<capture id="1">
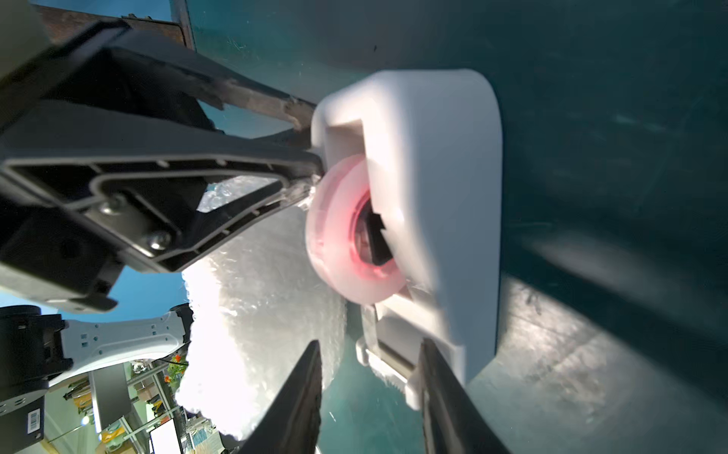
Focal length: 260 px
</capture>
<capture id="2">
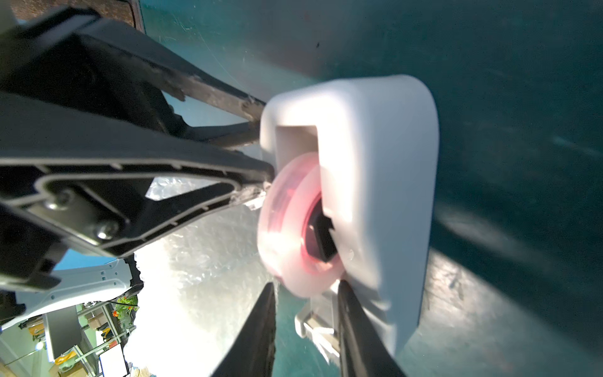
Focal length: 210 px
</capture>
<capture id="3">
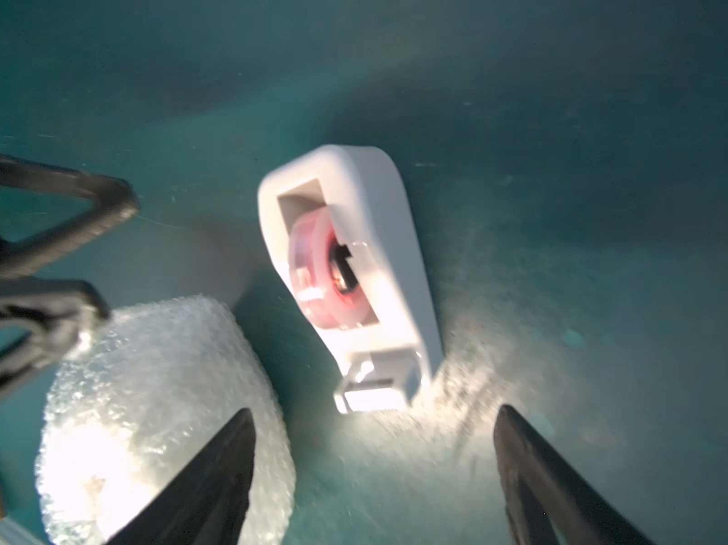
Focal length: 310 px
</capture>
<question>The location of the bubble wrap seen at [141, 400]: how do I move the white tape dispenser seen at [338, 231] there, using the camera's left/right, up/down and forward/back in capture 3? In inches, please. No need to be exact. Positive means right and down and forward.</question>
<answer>-4, 3, 1</answer>
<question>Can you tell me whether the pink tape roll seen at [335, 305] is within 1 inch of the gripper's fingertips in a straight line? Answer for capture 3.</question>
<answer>No</answer>
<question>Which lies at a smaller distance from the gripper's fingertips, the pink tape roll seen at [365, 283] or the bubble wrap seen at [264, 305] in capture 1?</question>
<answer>pink tape roll</answer>
